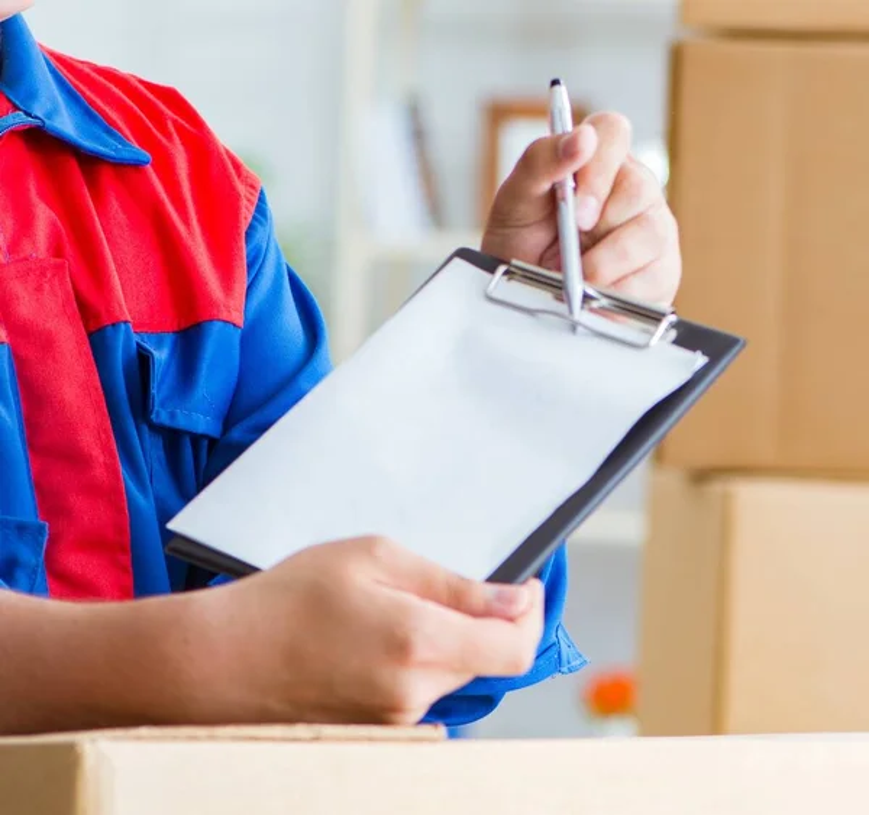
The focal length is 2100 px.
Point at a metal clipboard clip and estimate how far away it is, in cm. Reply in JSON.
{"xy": [594, 306], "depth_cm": 106.8}
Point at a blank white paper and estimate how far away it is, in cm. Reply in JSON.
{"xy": [439, 433], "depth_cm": 100.6}
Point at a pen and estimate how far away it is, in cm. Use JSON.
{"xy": [567, 207], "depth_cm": 115.5}
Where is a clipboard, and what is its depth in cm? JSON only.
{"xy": [619, 462], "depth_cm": 97.1}
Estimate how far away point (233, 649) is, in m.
0.85
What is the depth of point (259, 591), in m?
0.86
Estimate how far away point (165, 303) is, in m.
1.25
